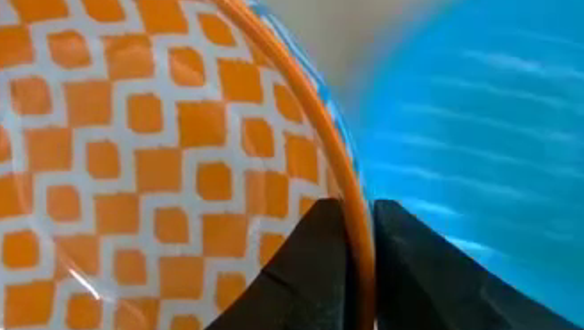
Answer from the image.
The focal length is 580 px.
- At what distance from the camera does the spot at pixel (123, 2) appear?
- 4.9 inches
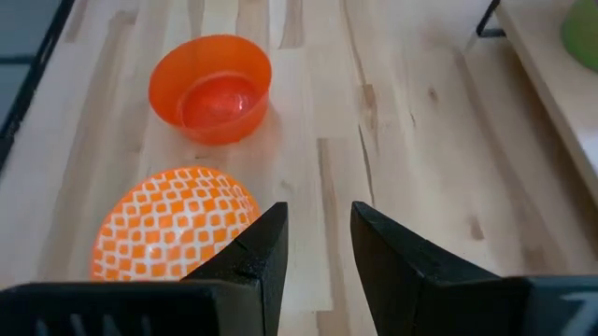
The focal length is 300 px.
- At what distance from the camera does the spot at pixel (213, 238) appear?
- 10.2 inches
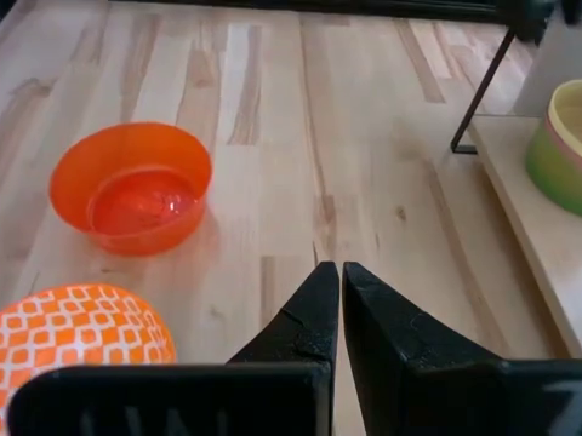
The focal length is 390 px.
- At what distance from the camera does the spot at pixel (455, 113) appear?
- 17.8 inches
